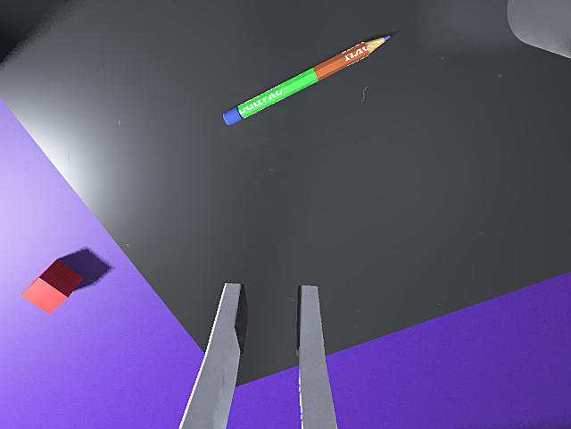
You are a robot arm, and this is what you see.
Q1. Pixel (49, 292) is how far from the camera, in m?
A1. 0.284 m.

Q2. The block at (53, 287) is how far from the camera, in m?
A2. 0.282 m.

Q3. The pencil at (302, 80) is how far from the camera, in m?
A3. 0.232 m.

